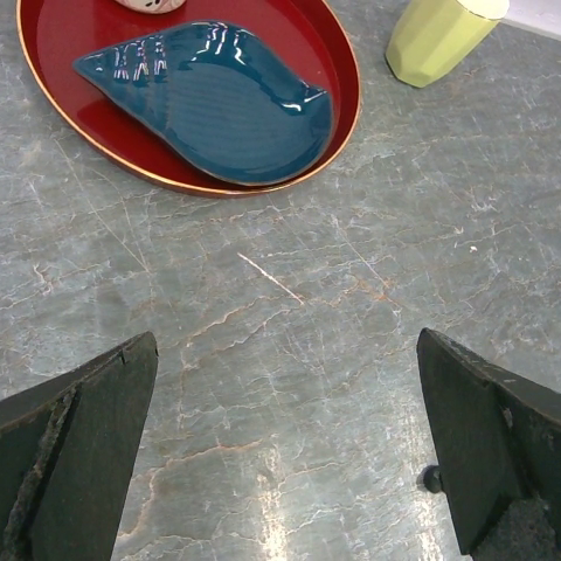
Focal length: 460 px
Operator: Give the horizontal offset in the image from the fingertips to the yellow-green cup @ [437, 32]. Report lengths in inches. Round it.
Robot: right by 6
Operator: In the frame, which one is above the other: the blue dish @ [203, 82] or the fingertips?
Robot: the blue dish @ [203, 82]
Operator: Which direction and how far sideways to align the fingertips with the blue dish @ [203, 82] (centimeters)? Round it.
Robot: left by 7
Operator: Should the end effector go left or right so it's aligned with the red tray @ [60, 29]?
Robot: left
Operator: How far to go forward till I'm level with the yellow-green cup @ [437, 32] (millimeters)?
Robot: 391
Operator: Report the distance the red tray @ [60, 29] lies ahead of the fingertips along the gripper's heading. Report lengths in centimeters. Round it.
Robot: 33
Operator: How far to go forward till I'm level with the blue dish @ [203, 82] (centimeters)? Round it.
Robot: 31
